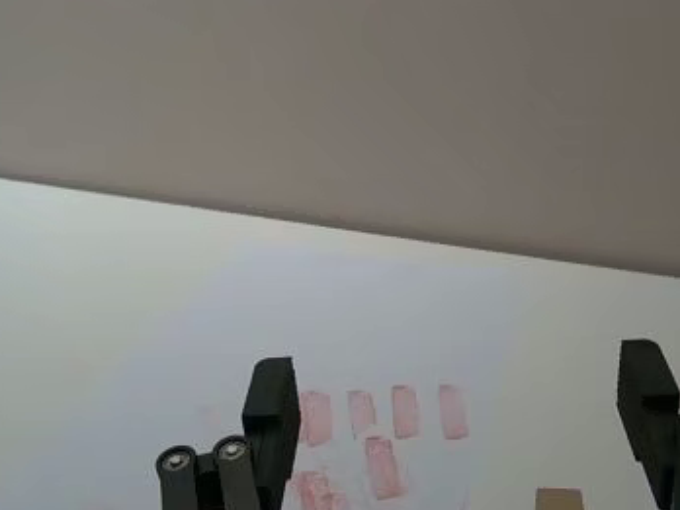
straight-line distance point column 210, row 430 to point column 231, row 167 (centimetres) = 25.3
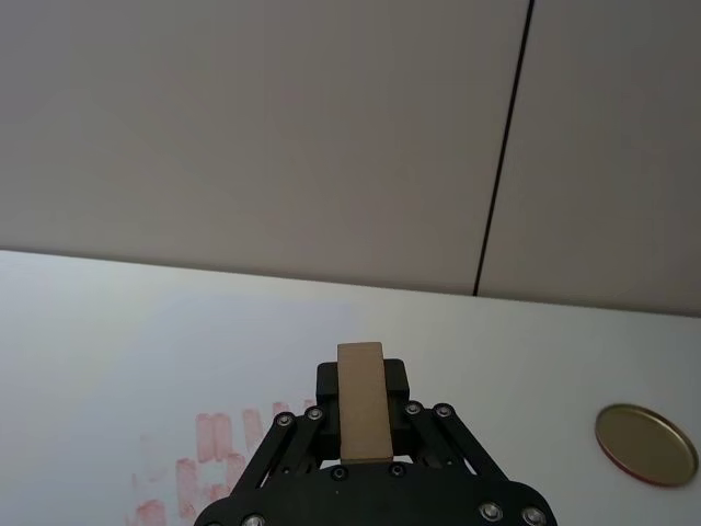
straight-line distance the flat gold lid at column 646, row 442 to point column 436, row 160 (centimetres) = 27.8
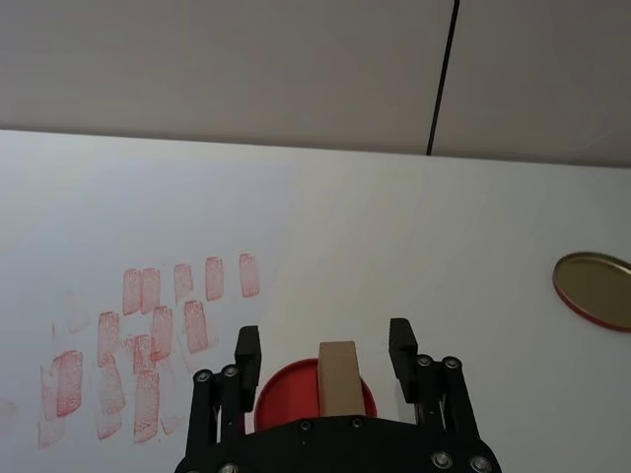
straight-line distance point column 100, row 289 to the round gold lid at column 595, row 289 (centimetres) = 35.0
